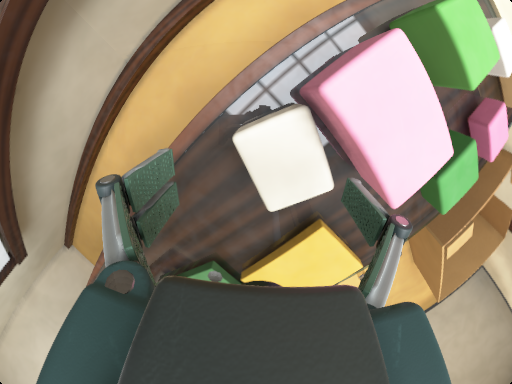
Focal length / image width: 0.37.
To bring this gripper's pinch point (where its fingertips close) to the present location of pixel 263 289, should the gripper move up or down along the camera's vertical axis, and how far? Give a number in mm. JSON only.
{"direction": "down", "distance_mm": 21}

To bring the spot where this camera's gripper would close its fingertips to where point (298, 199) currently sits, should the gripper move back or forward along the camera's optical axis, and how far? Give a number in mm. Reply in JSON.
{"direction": "forward", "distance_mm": 77}

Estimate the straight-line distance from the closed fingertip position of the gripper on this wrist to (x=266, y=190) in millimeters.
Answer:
74

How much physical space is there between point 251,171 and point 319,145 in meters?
0.090

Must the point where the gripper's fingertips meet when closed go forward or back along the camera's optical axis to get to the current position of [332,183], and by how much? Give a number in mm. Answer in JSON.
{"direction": "forward", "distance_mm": 66}

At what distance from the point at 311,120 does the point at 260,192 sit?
0.367 feet

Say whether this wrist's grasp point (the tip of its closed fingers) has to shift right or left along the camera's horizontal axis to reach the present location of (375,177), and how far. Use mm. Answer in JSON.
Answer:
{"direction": "right", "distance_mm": 130}

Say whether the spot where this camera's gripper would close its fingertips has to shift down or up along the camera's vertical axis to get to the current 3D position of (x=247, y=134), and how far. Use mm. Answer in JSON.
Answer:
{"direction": "up", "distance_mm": 59}

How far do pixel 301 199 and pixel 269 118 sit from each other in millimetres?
114

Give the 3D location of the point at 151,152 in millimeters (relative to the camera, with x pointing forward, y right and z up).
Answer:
(959, -590, 223)

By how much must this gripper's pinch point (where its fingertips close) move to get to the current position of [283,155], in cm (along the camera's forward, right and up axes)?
(5.0, 2.9, 3.6)

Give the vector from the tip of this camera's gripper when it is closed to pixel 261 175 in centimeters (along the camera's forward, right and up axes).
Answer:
(6.3, 0.3, 1.3)

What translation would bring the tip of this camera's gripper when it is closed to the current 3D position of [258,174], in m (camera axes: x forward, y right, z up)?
(0.063, -0.001, 0.014)

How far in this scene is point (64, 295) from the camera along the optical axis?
1.083 meters

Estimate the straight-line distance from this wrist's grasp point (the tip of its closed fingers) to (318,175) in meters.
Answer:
0.097

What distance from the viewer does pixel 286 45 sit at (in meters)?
0.227

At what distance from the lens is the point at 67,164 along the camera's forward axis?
30.16 inches

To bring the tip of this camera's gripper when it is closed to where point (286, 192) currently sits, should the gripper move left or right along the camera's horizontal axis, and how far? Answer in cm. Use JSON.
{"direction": "right", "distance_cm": 3.6}

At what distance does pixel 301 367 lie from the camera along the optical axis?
0.045 feet

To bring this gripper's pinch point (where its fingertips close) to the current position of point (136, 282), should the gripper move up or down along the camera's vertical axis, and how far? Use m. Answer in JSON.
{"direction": "down", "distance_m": 0.034}
